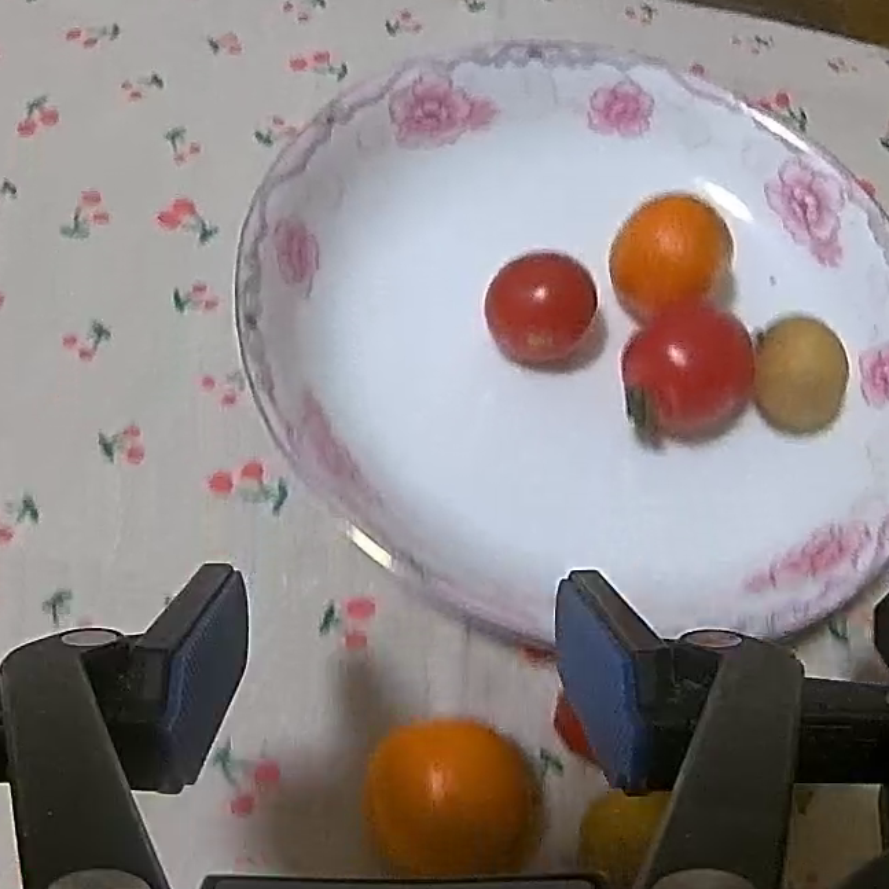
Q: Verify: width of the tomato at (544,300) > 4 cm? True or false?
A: false
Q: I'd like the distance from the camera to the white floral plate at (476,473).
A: ~9.8 in
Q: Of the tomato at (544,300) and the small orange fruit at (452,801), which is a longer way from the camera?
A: the tomato
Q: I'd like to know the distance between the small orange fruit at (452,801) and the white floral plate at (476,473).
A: ~3.4 in
